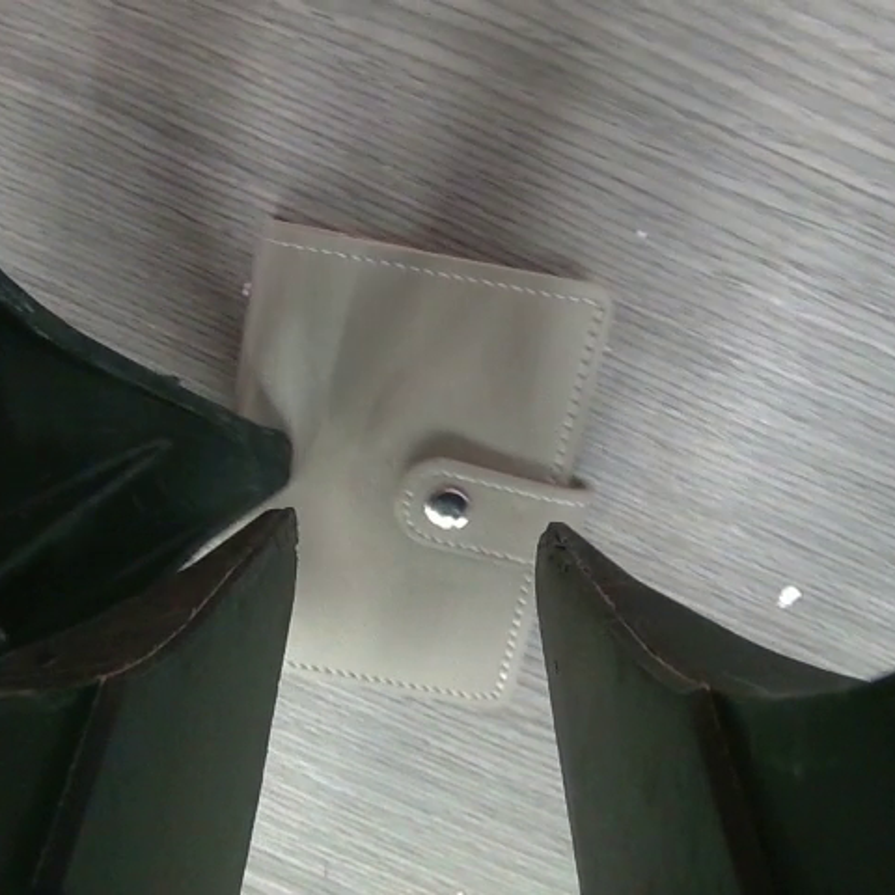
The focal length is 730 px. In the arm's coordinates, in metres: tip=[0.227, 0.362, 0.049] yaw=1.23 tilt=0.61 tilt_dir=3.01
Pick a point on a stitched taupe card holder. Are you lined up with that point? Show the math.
Stitched taupe card holder: at (426, 381)
Going straight down, the gripper lands at: (431, 488)
Error right in the picture ~ -0.002 m
Error up in the picture ~ 0.026 m
Picture right, in the arm's axes = (cos(yaw), sin(yaw)) = (cos(1.23), sin(1.23)) = (0.334, 0.942)
Picture up, in the arm's axes = (-sin(yaw), cos(yaw)) = (-0.942, 0.334)
Move = error right * picture right + error up * picture up = -0.002 * (0.334, 0.942) + 0.026 * (-0.942, 0.334) = (-0.025, 0.007) m
Goal = tip + move = (0.227, 0.362) + (-0.025, 0.007) = (0.202, 0.369) m
Length of the move = sqrt((-0.025)**2 + 0.007**2) = 0.026 m
Lined up (within 0.02 m)? 0.026 >= 0.02, so no
